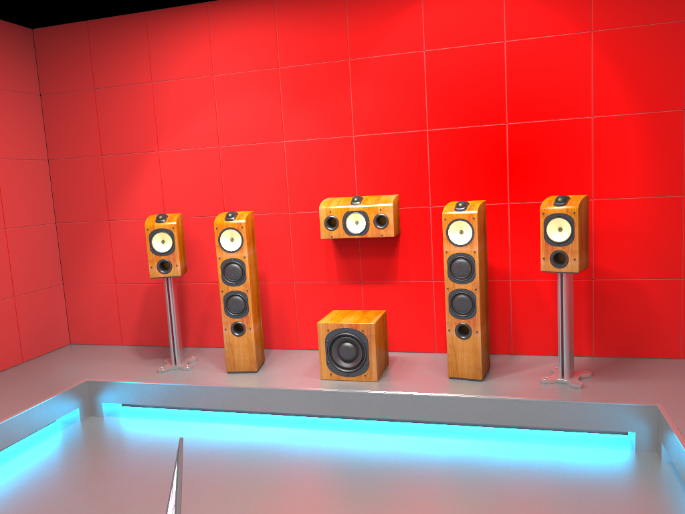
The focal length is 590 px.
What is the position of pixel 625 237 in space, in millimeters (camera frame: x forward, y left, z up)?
(3636, -1736, 121)

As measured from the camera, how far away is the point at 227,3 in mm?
4117

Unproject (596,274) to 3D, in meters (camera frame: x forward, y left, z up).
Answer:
(3.71, -1.59, -0.11)

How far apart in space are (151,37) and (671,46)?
11.2 feet

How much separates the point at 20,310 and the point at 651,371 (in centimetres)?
430

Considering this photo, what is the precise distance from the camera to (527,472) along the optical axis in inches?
114

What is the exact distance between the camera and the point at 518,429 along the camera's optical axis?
3.37 m

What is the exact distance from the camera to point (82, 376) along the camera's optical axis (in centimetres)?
400

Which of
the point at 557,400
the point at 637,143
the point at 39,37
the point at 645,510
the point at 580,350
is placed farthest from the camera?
the point at 39,37

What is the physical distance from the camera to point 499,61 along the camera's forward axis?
12.1ft

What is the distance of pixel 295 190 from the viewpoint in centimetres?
417

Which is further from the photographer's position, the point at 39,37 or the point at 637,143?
the point at 39,37

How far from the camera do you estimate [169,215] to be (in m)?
3.98

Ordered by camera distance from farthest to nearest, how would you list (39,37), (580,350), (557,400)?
(39,37) → (580,350) → (557,400)

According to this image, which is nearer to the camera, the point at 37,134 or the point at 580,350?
the point at 580,350

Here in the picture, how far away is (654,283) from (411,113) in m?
1.84

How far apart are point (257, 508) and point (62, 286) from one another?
2.98 m

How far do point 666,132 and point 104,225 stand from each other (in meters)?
3.97

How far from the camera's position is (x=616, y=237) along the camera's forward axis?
12.0 feet

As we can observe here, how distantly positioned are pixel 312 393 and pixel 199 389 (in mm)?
743

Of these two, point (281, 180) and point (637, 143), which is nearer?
point (637, 143)

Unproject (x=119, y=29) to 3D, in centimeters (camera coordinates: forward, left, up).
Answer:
(437, 164, 168)

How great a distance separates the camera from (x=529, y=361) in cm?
378
